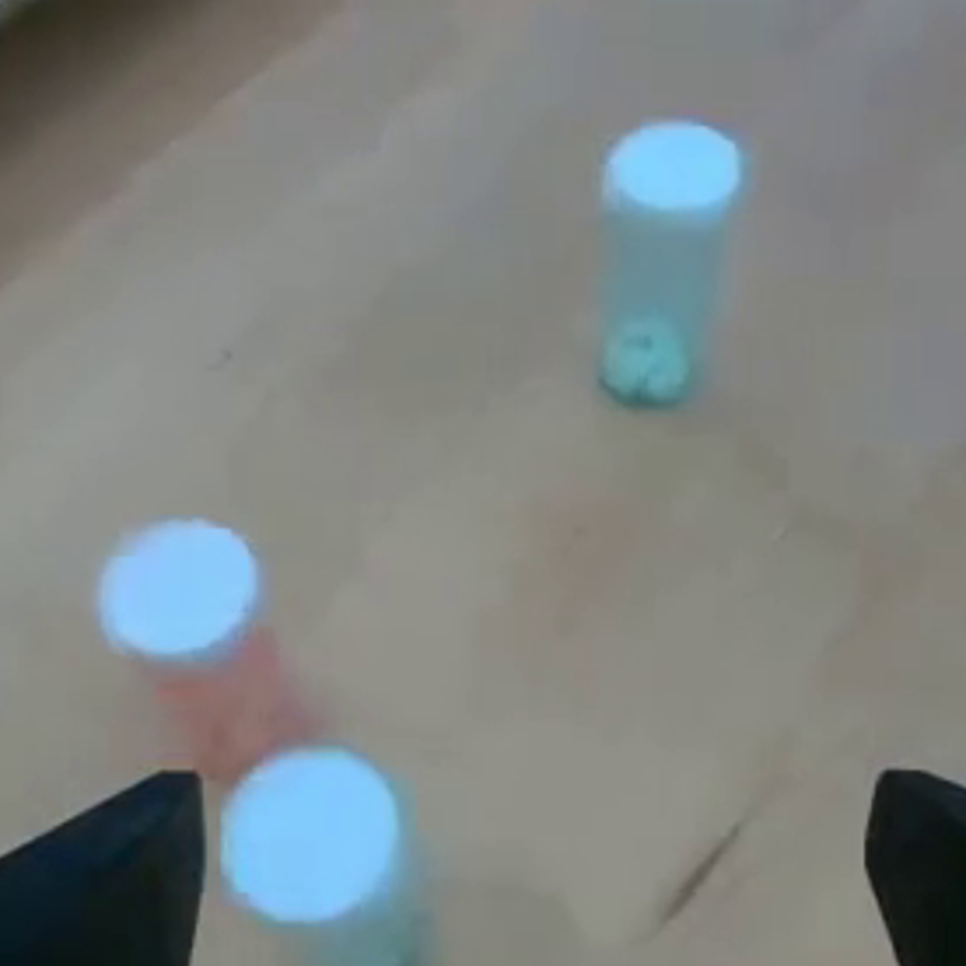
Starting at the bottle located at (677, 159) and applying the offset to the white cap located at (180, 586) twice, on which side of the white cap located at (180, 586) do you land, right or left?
left
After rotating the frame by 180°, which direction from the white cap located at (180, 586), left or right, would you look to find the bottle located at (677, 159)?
left
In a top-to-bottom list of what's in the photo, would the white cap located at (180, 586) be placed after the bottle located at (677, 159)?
yes
